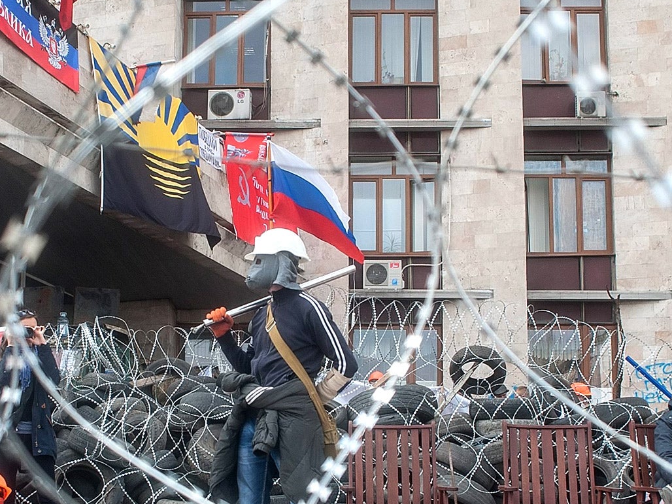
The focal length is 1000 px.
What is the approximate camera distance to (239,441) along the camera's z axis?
233 inches

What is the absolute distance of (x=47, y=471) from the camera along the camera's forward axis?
799cm

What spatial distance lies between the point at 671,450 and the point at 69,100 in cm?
1049

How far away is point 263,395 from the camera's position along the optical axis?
574 centimetres

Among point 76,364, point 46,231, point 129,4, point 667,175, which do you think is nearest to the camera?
point 667,175

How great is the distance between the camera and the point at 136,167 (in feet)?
46.4

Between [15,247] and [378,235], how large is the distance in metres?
20.4

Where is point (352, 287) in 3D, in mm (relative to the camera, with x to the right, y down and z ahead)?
(327, 770, 21724)

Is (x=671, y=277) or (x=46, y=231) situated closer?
(x=46, y=231)

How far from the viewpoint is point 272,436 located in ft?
18.6

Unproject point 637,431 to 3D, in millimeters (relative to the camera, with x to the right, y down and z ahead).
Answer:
(2115, 1277, 7264)

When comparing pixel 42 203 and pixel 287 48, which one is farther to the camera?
pixel 287 48

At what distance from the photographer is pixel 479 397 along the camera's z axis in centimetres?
1391

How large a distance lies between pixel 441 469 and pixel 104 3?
1479 cm

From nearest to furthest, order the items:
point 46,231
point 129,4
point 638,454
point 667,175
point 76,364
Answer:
point 667,175, point 638,454, point 76,364, point 46,231, point 129,4

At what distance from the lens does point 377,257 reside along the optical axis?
22528mm

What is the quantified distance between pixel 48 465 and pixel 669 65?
18529mm

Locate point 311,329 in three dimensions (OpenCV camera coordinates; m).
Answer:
(-0.15, 0.46, 5.87)

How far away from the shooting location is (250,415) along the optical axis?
230 inches

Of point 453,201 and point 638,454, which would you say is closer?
point 638,454

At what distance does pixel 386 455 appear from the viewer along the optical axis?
690 centimetres

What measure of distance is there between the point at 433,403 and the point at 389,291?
9.97 meters

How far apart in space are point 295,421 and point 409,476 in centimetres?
144
